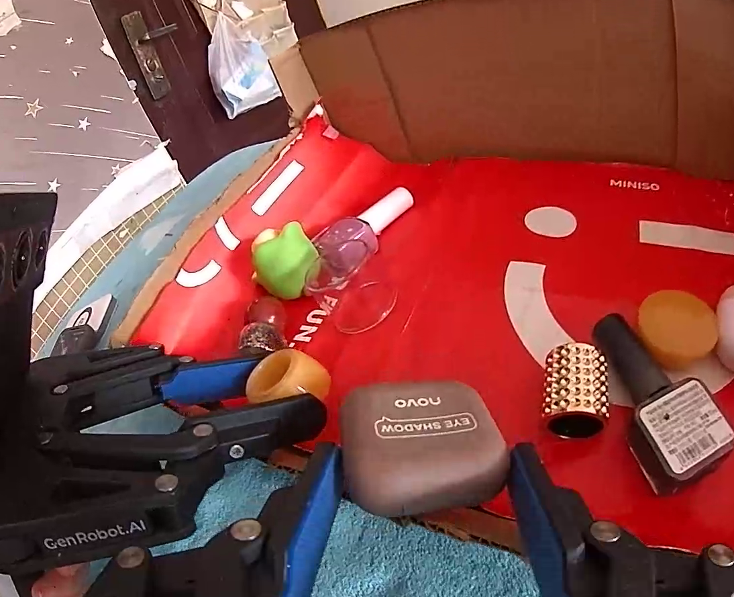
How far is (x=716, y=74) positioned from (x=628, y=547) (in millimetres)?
269

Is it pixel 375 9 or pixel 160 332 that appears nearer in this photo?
pixel 160 332

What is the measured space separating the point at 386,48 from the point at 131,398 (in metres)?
0.280

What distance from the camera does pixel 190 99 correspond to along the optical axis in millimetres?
921

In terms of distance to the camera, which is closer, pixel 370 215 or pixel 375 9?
pixel 370 215

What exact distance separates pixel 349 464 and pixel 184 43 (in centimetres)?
115.1

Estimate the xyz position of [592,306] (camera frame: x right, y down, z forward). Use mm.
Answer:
(107, 2, 175)

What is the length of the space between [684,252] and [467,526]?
189 mm

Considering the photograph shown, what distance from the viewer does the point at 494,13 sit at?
213mm

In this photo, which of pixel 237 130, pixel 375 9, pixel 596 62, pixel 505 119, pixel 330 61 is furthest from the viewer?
pixel 375 9

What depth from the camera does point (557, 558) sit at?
0.207ft

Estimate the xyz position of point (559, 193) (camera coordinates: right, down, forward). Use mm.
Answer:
(124, -73, 246)

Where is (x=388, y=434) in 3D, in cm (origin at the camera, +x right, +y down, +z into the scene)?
(0.5, 3.7, 10.8)

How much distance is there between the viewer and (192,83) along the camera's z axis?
3.000 ft

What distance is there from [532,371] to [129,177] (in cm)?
89.8

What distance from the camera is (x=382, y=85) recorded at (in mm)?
296

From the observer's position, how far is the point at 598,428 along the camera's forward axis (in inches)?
4.97

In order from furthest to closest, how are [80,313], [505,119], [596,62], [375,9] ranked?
[375,9], [80,313], [505,119], [596,62]

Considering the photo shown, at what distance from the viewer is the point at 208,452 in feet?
0.383

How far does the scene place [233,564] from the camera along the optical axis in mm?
64

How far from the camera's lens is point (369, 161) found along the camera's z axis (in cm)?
33.7

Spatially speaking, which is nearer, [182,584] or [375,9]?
[182,584]

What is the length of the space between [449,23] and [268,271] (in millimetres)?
205
